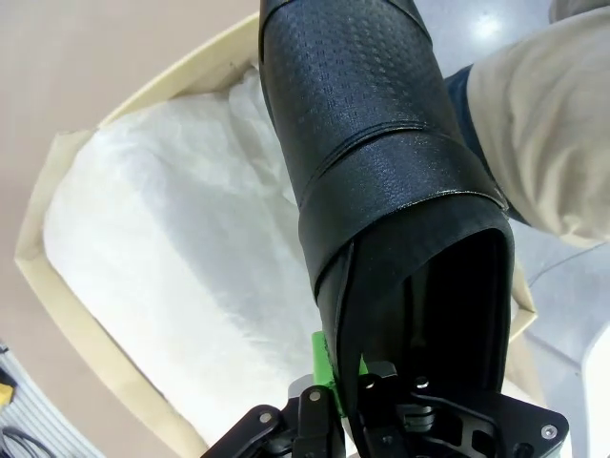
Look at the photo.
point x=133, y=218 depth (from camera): 243 millimeters
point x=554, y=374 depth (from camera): 1315 millimeters
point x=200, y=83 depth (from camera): 242 millimeters
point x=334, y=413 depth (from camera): 98 millimeters
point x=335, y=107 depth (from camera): 102 millimeters
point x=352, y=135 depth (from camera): 98 millimeters
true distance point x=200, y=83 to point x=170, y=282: 162 millimeters
